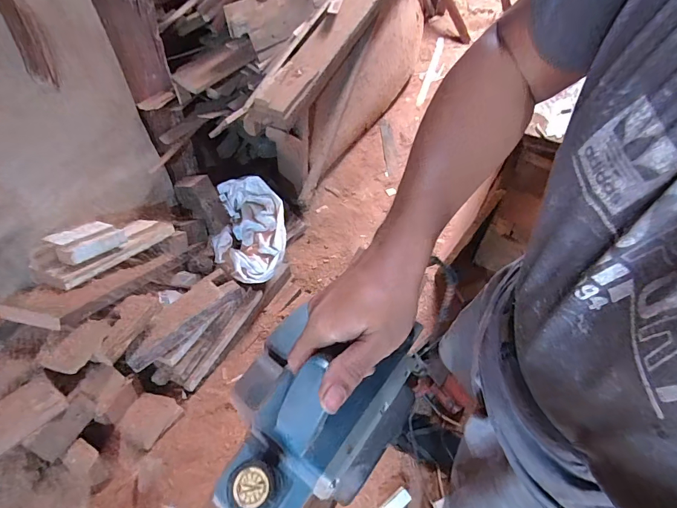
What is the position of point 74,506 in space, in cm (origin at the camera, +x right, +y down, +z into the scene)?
(-62.4, 59.7, 90.1)

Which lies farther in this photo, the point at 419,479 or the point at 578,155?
the point at 419,479

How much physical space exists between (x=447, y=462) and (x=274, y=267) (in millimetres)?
812

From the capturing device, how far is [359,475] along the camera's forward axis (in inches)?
13.33

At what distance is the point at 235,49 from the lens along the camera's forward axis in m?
1.287

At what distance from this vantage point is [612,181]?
0.223 metres

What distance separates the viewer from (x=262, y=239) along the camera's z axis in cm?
135.2

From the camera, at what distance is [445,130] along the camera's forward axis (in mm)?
371

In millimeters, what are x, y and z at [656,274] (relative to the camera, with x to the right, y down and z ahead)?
(173, 11, 207)

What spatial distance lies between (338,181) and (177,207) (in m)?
0.794

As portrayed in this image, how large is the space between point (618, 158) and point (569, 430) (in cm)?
23.4

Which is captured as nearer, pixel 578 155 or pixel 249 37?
pixel 578 155

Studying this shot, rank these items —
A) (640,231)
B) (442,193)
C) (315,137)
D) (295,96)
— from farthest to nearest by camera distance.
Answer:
(315,137) → (295,96) → (442,193) → (640,231)

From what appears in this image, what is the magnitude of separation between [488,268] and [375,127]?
95.2cm

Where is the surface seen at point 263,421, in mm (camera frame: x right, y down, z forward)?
(-65, 146, 331)

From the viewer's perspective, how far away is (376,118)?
198.3 centimetres

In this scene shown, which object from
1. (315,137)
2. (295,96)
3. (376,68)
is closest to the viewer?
(295,96)

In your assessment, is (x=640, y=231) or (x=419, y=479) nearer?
(x=640, y=231)

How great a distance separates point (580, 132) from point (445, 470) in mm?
1156

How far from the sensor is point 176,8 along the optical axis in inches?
48.15

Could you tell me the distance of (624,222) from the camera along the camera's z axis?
0.226 metres

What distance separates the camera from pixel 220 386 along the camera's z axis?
121.4 centimetres

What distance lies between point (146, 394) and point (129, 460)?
16.4cm
